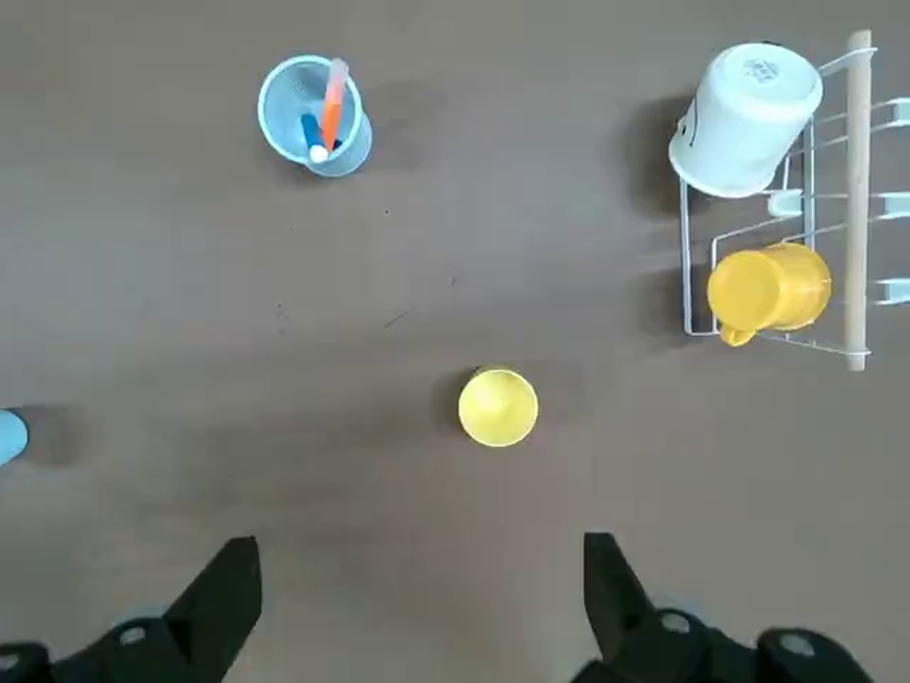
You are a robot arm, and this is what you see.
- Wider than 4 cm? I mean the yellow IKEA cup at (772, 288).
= Yes.
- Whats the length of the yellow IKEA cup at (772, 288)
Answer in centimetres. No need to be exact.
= 10
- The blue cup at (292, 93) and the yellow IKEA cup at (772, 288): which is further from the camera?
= blue cup
